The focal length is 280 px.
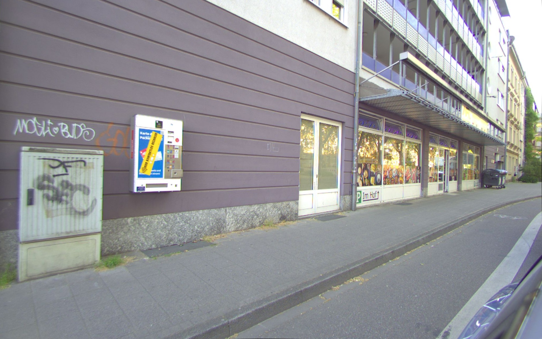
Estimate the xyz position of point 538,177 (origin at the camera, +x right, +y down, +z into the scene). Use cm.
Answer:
(3223, 126, 3333)

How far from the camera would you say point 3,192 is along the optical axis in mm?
3087

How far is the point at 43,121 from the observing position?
3.31 m

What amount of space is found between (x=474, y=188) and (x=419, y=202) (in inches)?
448

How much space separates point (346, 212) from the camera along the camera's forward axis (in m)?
7.63

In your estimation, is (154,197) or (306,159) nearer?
(154,197)

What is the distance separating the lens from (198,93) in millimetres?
4724

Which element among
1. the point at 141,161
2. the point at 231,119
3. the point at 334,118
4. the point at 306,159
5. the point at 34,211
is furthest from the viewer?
the point at 334,118

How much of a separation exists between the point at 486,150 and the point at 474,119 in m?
10.6

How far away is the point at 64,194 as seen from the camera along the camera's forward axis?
3.19m

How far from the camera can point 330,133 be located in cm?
764

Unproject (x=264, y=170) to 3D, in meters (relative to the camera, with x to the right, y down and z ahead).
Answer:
(-0.07, 0.09, 5.79)

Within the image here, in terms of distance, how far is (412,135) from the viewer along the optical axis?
14007 millimetres

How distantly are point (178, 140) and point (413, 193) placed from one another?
10.8 metres

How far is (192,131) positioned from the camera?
465cm

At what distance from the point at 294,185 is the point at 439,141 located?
37.5ft

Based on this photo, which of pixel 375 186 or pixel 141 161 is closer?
pixel 141 161

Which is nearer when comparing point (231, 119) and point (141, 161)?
point (141, 161)

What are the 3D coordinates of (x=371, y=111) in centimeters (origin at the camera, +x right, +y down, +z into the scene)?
(338, -173, 912)

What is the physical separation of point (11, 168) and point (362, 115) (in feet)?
30.7

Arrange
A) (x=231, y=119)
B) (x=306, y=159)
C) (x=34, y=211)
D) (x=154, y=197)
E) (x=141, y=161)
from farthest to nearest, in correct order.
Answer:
(x=306, y=159) → (x=231, y=119) → (x=154, y=197) → (x=141, y=161) → (x=34, y=211)

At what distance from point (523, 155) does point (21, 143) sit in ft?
176

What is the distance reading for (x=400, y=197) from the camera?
35.8 ft
